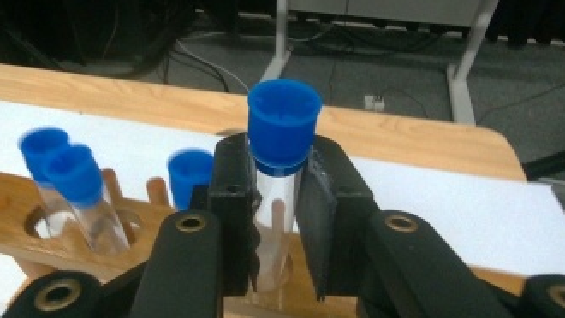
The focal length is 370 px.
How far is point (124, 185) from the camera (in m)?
0.288
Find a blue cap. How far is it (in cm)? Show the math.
Pixel: (285, 101)
Opposite edges: (285, 79), (285, 175)
Size in pixels = 175 - 79 = 96 px
Physical size ~ 2.0 cm
Distance from the camera = focal length * physical size / size in pixels = 370 * 2.0 / 96 = 7.7 cm
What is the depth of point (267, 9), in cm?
208.9
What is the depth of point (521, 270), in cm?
22.7
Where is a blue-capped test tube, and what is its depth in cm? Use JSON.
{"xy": [72, 171], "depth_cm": 12.1}
